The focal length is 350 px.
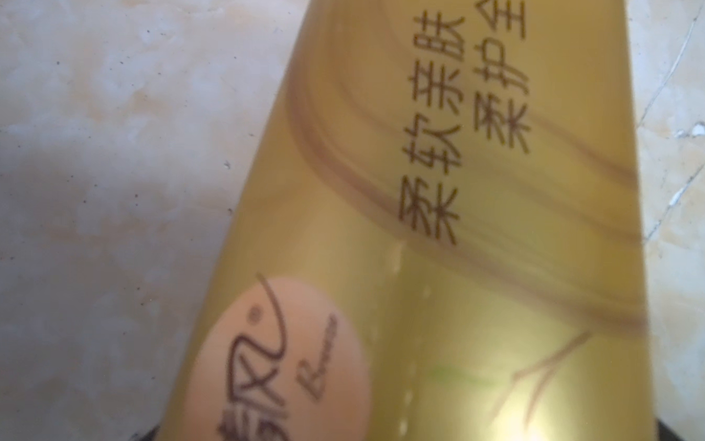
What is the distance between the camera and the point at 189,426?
58 mm

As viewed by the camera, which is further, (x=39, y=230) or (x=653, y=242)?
(x=39, y=230)

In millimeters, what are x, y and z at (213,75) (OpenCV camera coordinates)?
(-61, -62, 167)

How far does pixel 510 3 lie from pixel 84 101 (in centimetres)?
18.6

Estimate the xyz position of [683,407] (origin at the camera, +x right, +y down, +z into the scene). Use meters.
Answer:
(0.111, 0.059, 0.107)

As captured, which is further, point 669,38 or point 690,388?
point 669,38

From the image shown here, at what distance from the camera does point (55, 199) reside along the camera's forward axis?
164mm

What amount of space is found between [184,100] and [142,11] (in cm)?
5.7

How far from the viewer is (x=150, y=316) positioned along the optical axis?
0.476ft

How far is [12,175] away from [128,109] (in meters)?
0.05

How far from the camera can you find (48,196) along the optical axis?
0.16 m

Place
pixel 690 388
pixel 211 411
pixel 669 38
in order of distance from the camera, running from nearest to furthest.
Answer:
pixel 211 411 < pixel 690 388 < pixel 669 38

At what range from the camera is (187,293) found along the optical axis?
14.5 centimetres

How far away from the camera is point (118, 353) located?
14.3 cm

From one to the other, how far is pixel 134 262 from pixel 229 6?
0.12 meters

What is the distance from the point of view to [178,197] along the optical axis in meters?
0.15

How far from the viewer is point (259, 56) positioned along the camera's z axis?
16.6cm
